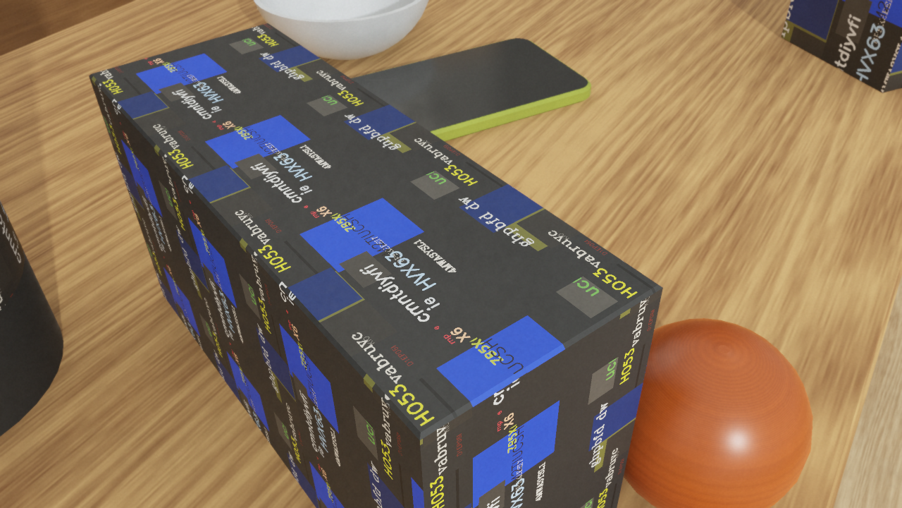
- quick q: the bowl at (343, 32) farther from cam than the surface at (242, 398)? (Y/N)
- Y.
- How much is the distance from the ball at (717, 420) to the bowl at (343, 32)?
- Approximately 31.5cm.
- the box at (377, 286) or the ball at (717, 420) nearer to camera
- The box.
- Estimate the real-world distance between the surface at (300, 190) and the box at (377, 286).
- Approximately 4.2cm.
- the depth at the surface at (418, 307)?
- Approximately 16.0cm.
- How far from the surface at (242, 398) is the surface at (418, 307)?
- Approximately 12.3cm.
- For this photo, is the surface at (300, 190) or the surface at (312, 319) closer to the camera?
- The surface at (312, 319).
